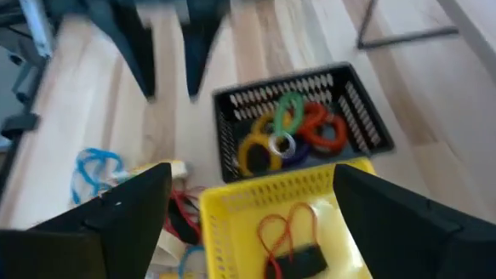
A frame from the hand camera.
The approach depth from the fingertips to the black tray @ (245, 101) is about 219 mm.
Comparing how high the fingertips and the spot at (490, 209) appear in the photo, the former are higher.
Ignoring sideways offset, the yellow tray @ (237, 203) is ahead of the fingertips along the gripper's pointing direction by 132 mm.
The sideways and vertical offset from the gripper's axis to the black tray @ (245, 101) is 10 mm to the right and 31 mm down.
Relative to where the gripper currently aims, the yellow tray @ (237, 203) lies 1 mm to the left and 111 mm down.
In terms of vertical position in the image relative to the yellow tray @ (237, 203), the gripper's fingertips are further up.
